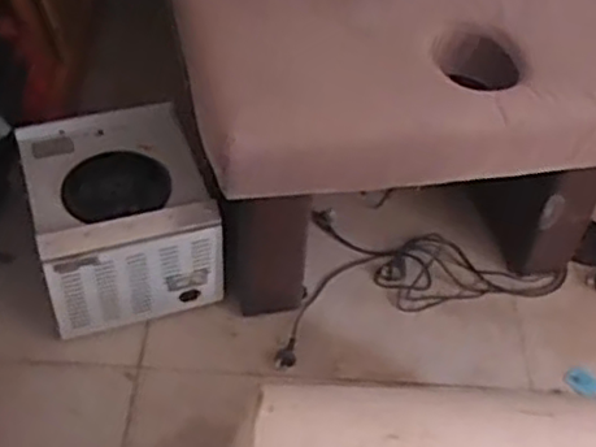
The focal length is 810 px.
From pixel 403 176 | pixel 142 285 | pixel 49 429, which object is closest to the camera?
pixel 403 176

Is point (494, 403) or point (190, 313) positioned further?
point (190, 313)

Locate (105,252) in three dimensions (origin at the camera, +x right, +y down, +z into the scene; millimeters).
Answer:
(-343, 52, 1450)

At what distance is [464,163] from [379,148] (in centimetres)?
13.9

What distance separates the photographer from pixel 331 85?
1.109m

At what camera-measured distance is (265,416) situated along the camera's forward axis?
105.6 cm

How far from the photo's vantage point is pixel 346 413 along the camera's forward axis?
1.055 meters

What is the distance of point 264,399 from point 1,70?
104.5cm

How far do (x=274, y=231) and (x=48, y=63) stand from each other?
69.2cm

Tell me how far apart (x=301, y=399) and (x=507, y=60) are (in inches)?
24.01

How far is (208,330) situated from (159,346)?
0.108 m

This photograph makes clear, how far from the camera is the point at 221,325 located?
1.616 m

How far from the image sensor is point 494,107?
46.88 inches

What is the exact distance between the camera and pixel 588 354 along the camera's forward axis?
163.1 centimetres

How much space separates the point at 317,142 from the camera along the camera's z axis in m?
1.101

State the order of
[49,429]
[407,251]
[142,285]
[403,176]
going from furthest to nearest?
[407,251], [142,285], [49,429], [403,176]

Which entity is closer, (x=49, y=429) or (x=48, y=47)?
(x=49, y=429)

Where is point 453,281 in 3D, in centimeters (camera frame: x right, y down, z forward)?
(33.1, 12.3, 171.5)

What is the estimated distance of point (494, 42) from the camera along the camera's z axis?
1.261 meters

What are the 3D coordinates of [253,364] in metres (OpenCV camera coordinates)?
(-0.085, 0.272, 1.564)

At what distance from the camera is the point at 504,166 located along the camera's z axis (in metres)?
1.204

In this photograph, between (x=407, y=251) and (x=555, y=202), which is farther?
(x=407, y=251)

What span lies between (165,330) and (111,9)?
1.080 meters
